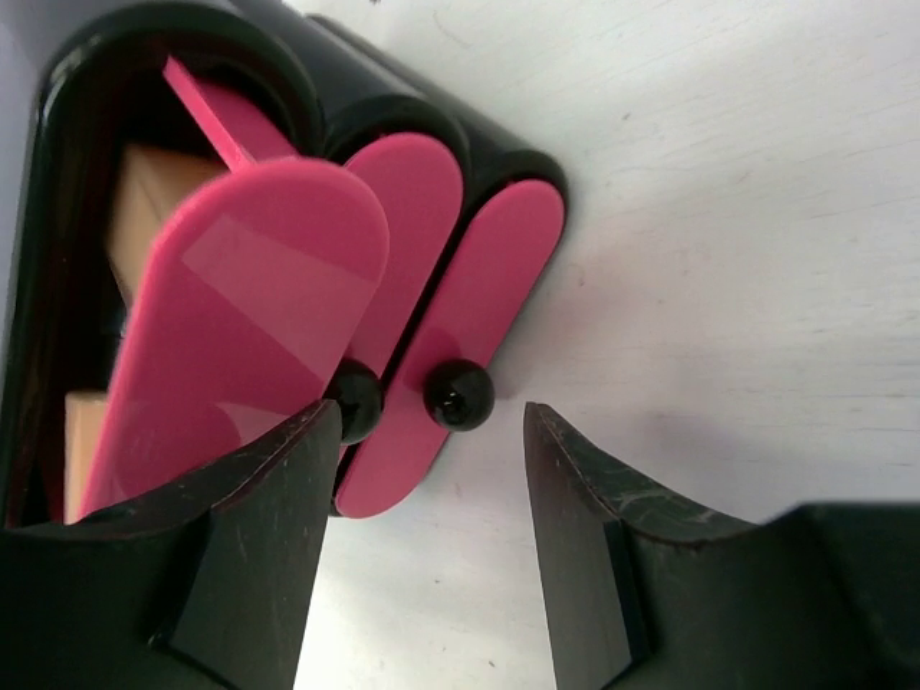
- tool tip to the black knobs at (457, 394), distance please
(in centimetres)
= 7.9
